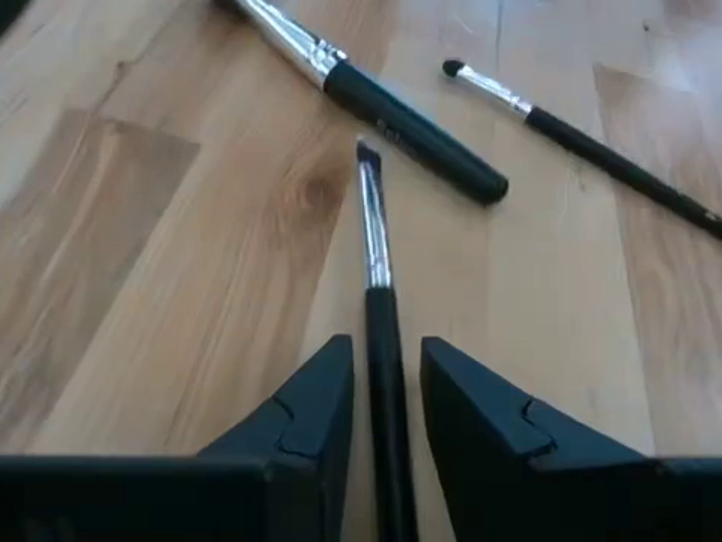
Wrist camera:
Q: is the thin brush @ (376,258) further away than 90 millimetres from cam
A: Yes.
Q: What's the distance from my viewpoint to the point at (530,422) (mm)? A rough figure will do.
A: Around 67 millimetres.
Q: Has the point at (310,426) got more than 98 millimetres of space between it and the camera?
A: No.
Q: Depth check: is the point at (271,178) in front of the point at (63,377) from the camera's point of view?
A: No.
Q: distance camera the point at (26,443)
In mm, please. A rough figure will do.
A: Its depth is about 88 millimetres.
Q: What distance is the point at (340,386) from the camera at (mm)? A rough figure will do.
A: Roughly 79 millimetres.
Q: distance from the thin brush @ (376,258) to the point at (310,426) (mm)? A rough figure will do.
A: Somewhere around 68 millimetres.
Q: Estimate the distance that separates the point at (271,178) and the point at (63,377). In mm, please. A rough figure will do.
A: approx 72 millimetres
